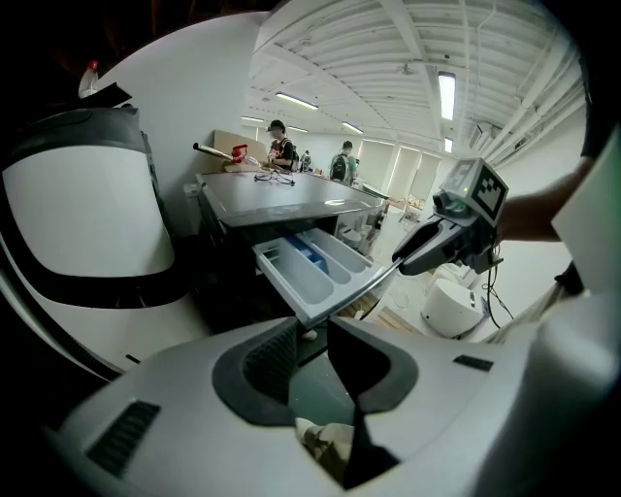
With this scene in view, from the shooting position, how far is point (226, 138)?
1.071 meters

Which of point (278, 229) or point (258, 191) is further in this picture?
point (258, 191)

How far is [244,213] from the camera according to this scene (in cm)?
22.0

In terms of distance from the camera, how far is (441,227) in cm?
16.9

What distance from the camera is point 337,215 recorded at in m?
0.292

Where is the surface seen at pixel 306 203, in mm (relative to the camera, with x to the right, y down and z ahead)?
(-8, -94, 308)

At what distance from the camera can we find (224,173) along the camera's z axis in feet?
1.724

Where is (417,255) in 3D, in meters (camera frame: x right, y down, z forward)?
(0.145, 0.012, 0.169)

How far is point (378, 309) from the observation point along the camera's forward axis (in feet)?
4.989

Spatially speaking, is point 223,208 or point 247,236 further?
point 223,208

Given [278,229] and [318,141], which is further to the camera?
[318,141]

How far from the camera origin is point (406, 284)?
1.968 meters

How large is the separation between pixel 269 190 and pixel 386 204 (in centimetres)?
42.0

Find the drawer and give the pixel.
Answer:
[316, 267]

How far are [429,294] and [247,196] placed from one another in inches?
80.92

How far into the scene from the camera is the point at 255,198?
293 mm

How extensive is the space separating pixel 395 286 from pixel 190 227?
2711 mm

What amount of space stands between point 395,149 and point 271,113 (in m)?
4.905
